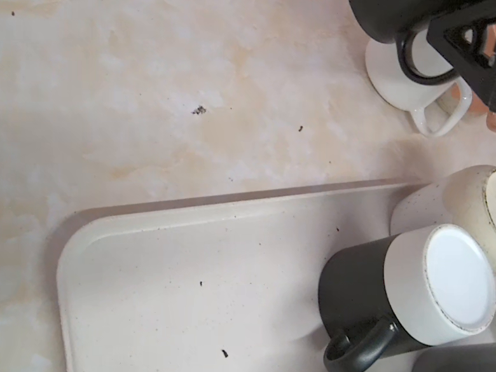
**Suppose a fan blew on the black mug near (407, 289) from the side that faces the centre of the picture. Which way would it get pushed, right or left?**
Right.

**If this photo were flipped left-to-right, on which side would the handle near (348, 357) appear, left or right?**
Left.

